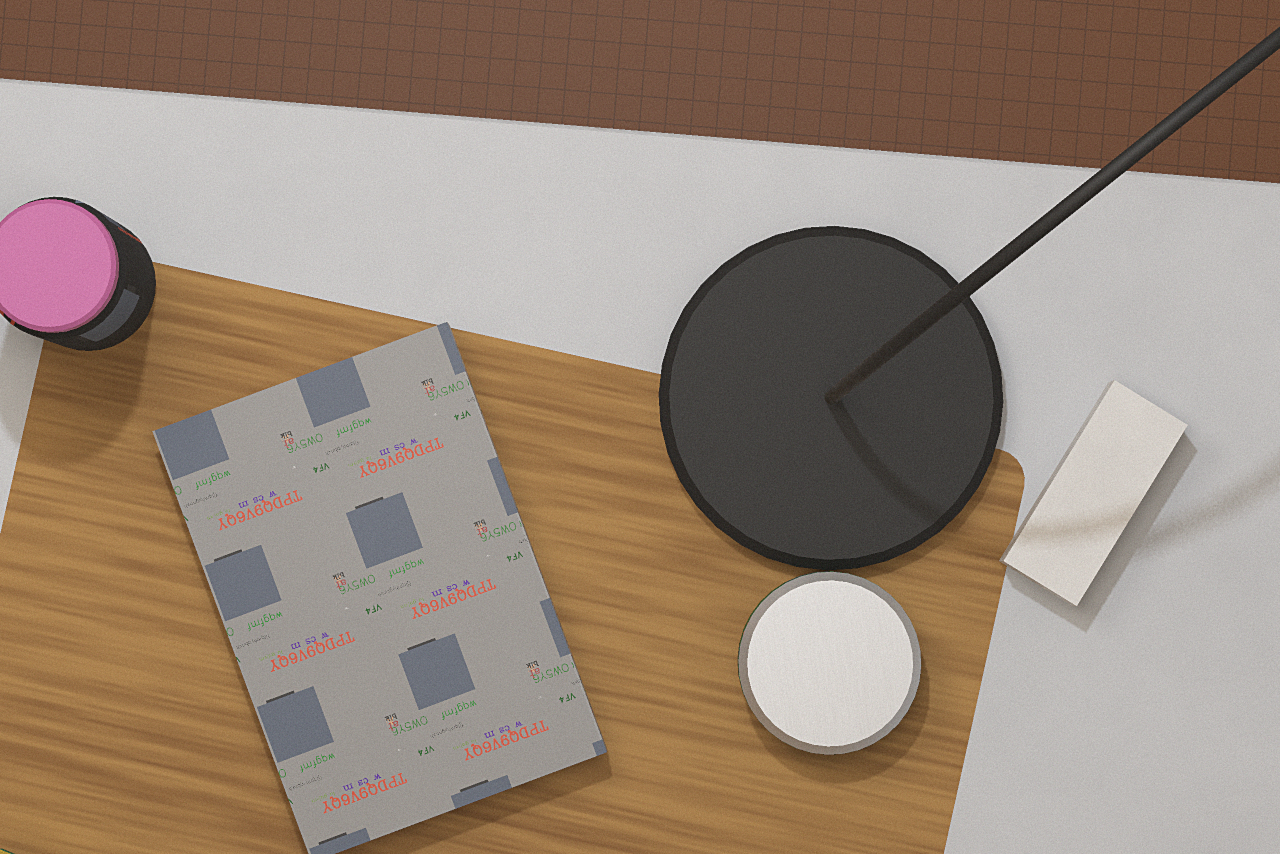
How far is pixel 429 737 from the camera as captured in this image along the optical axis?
2115 millimetres

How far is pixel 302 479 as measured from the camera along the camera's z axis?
6.950 ft

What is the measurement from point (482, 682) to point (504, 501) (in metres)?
0.085

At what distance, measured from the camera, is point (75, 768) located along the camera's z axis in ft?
7.027

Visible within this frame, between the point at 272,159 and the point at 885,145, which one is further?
the point at 885,145

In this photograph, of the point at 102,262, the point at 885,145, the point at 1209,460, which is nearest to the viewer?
the point at 102,262

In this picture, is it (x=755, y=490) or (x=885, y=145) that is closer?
(x=755, y=490)

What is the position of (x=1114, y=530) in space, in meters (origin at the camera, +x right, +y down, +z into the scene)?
(0.221, 0.048, 2.114)

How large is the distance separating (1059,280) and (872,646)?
0.649 feet

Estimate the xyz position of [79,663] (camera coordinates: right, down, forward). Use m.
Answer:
(-0.265, 0.112, 2.143)

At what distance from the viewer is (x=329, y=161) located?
7.053 feet

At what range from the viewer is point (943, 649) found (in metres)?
2.142

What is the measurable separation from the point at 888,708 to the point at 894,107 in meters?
0.913

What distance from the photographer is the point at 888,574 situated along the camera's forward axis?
214.3cm

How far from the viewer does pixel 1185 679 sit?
214.2 cm

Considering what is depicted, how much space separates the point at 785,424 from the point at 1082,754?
21.0 cm

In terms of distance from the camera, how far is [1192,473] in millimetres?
2144
